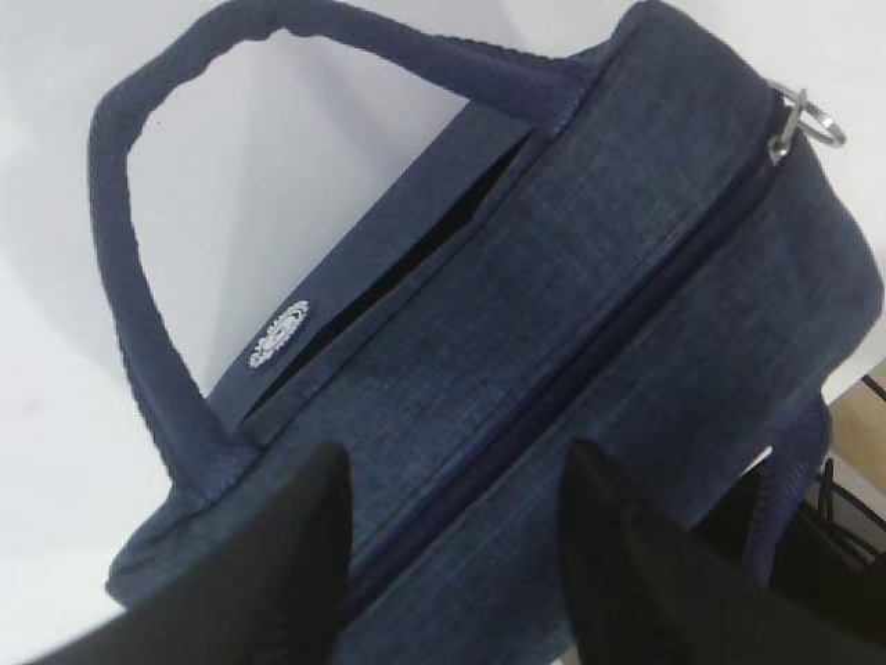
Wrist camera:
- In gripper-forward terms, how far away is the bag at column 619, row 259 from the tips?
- 67 millimetres
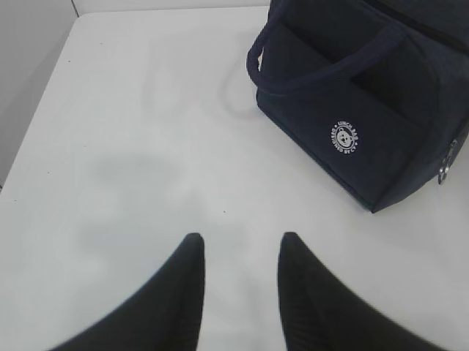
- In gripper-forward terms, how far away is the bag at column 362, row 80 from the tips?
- 226 millimetres
